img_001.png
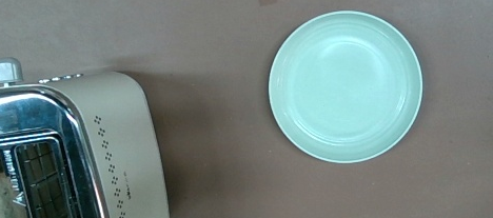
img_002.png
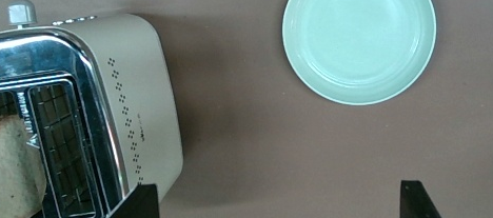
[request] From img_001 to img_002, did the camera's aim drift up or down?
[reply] down
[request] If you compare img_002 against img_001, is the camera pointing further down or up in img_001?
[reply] up
